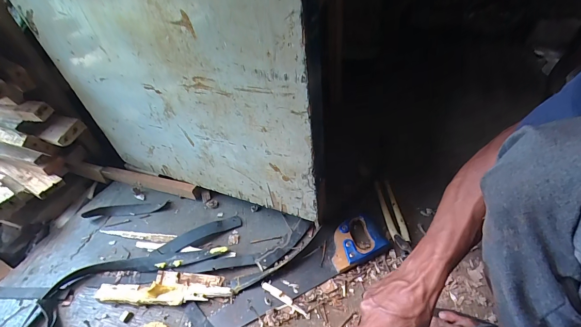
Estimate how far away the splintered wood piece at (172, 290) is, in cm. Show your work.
Opposite edges: (98, 289), (233, 292)
Actual size: about 28.1 cm
Size in pixels = sqrt((233 - 98)^2 + (292 - 289)^2) = 135 px
Focal length: about 290 px
Distance = focal length * actual size / size in pixels = 290 * 28.1 / 135 = 60.4 cm
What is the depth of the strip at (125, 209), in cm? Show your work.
Opposite edges: (81, 214), (165, 207)
Actual size: about 22.2 cm
Size in pixels = sqrt((165 - 81)^2 + (214 - 207)^2) = 84 px
Distance = focal length * actual size / size in pixels = 290 * 22.2 / 84 = 76.6 cm
